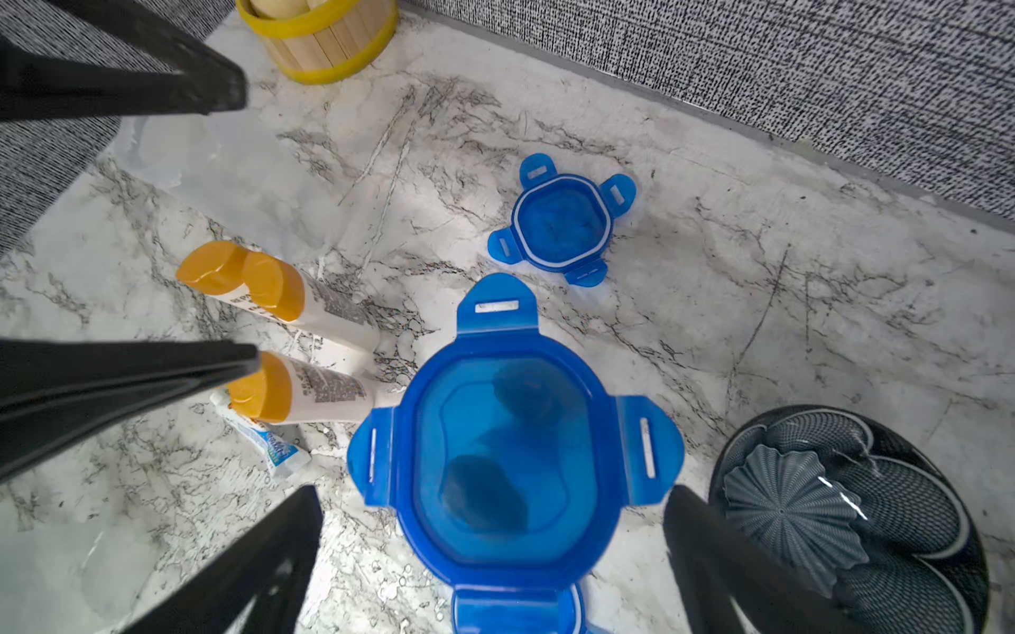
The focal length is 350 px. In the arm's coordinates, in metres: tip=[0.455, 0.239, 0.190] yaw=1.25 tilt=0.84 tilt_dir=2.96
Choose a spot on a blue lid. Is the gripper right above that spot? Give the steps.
Blue lid: at (510, 456)
Where the gripper would land: (511, 495)
Gap right in the image ≈ 0.000 m
Gap up in the image ≈ 0.013 m
Image right, in the arm's axes = (cos(yaw), sin(yaw)) = (cos(1.25), sin(1.25)) = (0.315, 0.949)
Image up, in the arm's axes = (-sin(yaw), cos(yaw)) = (-0.949, 0.315)
Move = gap right × image right + gap up × image up = 0.000 × (0.315, 0.949) + 0.013 × (-0.949, 0.315) = (-0.012, 0.004) m
Target = tip + move = (0.455, 0.239) + (-0.012, 0.004) = (0.443, 0.243) m
Distance to move = √((-0.012)² + 0.004²) = 0.013 m
Lined up (within 0.02 m)? 0.013 < 0.02, so yes
